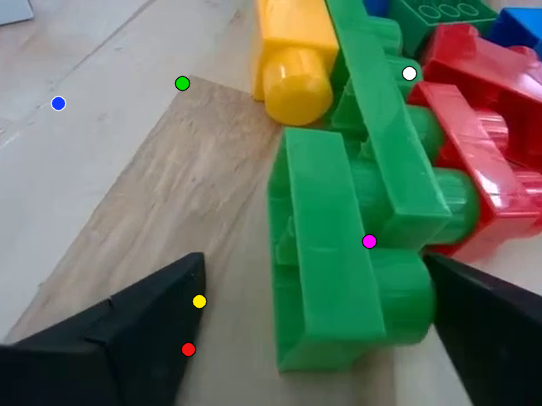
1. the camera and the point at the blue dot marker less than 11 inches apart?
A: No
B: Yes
B: Yes
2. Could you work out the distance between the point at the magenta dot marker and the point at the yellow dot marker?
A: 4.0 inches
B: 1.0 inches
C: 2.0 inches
C: 2.0 inches
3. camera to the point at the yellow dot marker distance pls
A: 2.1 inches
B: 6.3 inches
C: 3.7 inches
C: 3.7 inches
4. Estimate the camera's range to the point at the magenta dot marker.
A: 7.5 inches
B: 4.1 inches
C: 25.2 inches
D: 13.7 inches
B: 4.1 inches
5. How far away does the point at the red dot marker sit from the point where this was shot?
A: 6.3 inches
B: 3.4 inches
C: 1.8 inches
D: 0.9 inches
B: 3.4 inches
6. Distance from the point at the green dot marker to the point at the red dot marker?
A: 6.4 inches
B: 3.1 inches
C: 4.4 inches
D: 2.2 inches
C: 4.4 inches
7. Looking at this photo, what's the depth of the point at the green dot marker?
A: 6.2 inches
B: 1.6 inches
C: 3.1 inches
A: 6.2 inches
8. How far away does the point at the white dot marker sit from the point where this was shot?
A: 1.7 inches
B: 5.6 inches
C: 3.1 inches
B: 5.6 inches
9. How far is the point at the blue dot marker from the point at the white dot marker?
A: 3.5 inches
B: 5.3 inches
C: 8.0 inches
B: 5.3 inches
